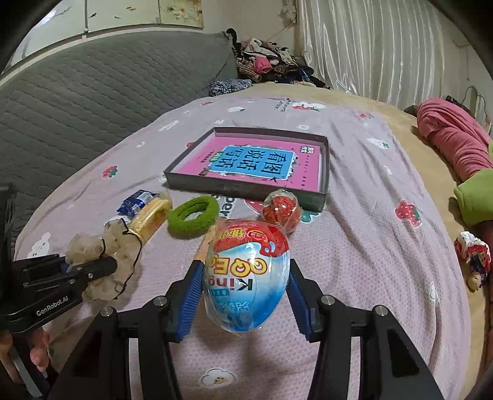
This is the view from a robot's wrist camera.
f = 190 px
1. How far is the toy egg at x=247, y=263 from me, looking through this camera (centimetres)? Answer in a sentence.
From the viewpoint of this photo, the toy egg at x=247, y=263 is 9.3cm away.
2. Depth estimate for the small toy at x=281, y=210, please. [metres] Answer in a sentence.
The small toy at x=281, y=210 has a depth from the camera of 0.219m.
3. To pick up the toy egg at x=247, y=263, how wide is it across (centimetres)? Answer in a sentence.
From the image, the width of the toy egg at x=247, y=263 is estimated at 4.5cm.
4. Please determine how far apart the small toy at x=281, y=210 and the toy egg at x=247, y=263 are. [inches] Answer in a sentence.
Going straight from the small toy at x=281, y=210 to the toy egg at x=247, y=263 covers 5.4in.
